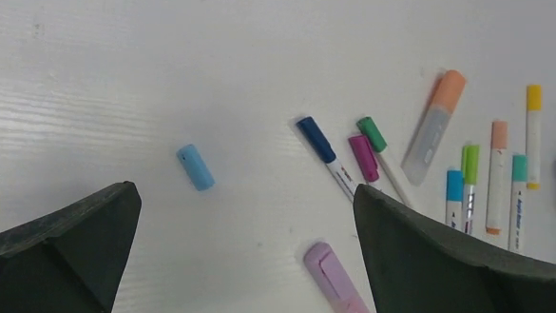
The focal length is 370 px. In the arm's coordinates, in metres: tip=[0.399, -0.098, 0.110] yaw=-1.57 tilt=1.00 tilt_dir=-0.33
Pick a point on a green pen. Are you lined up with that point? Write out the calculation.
Green pen: at (470, 150)
Where the gripper would land, going straight down: (177, 177)
Gap right in the picture ≈ 0.298 m
Gap up in the picture ≈ 0.023 m
Picture right, in the arm's axes = (cos(yaw), sin(yaw)) = (cos(-1.57), sin(-1.57)) = (0.001, -1.000)
Picture up, in the arm's axes = (-sin(yaw), cos(yaw)) = (1.000, 0.001)
Move = gap right * picture right + gap up * picture up = 0.298 * (0.001, -1.000) + 0.023 * (1.000, 0.001) = (0.023, -0.298) m
Target = tip + move = (0.399, -0.098) + (0.023, -0.298) = (0.422, -0.396) m
Length of the move = sqrt(0.023^2 + (-0.298)^2) = 0.299 m
Lined up (within 0.02 m)? 0.299 >= 0.02, so no
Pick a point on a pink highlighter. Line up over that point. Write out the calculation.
Pink highlighter: at (322, 264)
Where the gripper would land, going straight down: (177, 177)
Gap right in the picture ≈ 0.107 m
Gap up in the picture ≈ -0.065 m
Picture right, in the arm's axes = (cos(yaw), sin(yaw)) = (cos(-1.57), sin(-1.57)) = (0.001, -1.000)
Picture up, in the arm's axes = (-sin(yaw), cos(yaw)) = (1.000, 0.001)
Move = gap right * picture right + gap up * picture up = 0.107 * (0.001, -1.000) + (-0.065) * (1.000, 0.001) = (-0.065, -0.107) m
Target = tip + move = (0.399, -0.098) + (-0.065, -0.107) = (0.334, -0.205) m
Length of the move = sqrt((-0.065)^2 + (-0.107)^2) = 0.125 m
Already lined up (within 0.02 m)? 0.125 >= 0.02, so no
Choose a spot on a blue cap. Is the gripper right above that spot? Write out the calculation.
Blue cap: at (453, 176)
Where the gripper would land, going straight down: (177, 177)
Gap right in the picture ≈ 0.273 m
Gap up in the picture ≈ -0.003 m
Picture right, in the arm's axes = (cos(yaw), sin(yaw)) = (cos(-1.57), sin(-1.57)) = (0.001, -1.000)
Picture up, in the arm's axes = (-sin(yaw), cos(yaw)) = (1.000, 0.001)
Move = gap right * picture right + gap up * picture up = 0.273 * (0.001, -1.000) + (-0.003) * (1.000, 0.001) = (-0.003, -0.273) m
Target = tip + move = (0.399, -0.098) + (-0.003, -0.273) = (0.396, -0.371) m
Length of the move = sqrt((-0.003)^2 + (-0.273)^2) = 0.273 m
Lined up (within 0.02 m)? 0.273 >= 0.02, so no
